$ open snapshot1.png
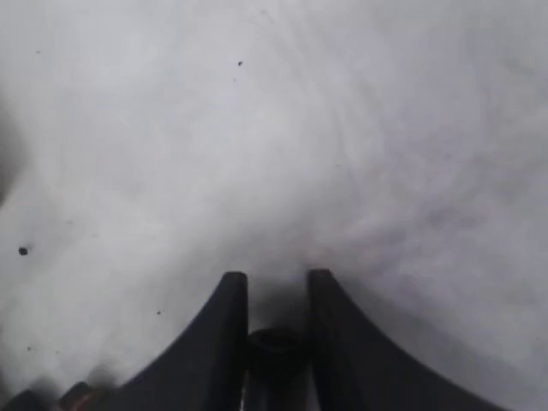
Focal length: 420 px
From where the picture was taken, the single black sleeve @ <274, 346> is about 4.2 inches away.
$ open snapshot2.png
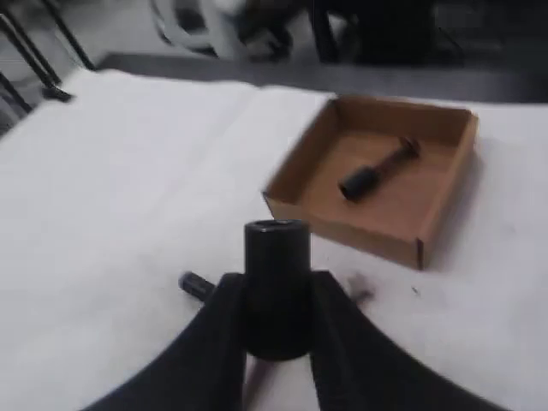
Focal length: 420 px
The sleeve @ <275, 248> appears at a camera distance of 4.3 inches.
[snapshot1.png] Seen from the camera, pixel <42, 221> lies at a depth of 5.8 inches.
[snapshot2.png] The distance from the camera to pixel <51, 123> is 27.6 inches.
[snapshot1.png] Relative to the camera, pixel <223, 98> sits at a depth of 5.2 inches.
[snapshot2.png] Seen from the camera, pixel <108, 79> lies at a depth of 29.6 inches.
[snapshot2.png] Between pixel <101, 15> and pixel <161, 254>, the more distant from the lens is pixel <101, 15>.
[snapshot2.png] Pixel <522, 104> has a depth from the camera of 17.6 inches.
